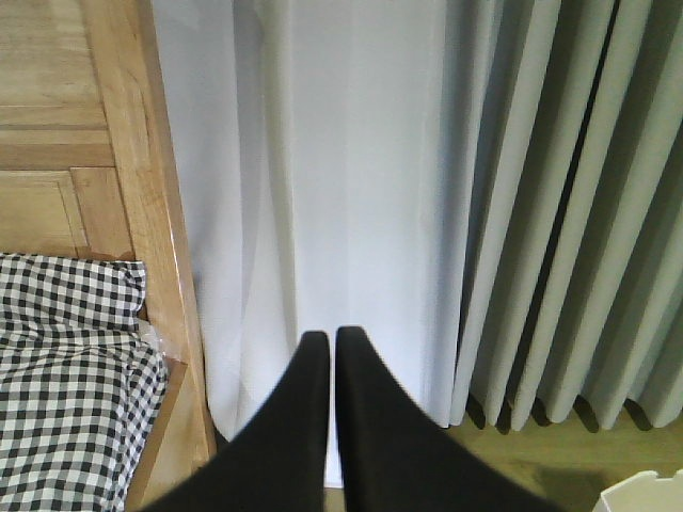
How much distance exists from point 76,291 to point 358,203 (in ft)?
1.437

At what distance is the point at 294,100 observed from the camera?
0.740 m

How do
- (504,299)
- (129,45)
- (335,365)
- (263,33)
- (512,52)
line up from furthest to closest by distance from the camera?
(504,299) → (512,52) → (263,33) → (129,45) → (335,365)

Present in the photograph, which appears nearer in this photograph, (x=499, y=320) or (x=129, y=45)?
(x=129, y=45)

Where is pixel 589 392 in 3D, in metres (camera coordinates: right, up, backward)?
(0.617, -0.375, -1.272)

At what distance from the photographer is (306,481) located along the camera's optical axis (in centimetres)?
6.4

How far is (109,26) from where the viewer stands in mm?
634

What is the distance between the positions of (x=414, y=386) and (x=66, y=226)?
0.645m

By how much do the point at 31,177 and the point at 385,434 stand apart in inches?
30.86

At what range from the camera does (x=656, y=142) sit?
907mm

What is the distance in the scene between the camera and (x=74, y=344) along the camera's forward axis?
71.8 cm

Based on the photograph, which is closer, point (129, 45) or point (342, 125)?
point (129, 45)

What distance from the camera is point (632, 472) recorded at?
46.48 inches

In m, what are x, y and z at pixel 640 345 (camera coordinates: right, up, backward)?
(0.646, -0.230, -1.112)

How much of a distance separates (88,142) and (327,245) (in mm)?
379

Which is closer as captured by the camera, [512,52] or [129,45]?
[129,45]

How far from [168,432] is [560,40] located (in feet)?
2.814

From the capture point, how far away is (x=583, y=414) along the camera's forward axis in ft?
4.295

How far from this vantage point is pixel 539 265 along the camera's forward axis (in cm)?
102.5

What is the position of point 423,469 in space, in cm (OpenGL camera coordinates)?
(1.2, -3.0, -6.7)

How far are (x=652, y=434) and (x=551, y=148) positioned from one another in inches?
31.90

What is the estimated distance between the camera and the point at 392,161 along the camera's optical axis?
2.697 feet

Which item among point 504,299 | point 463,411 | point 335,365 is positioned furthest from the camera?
point 463,411
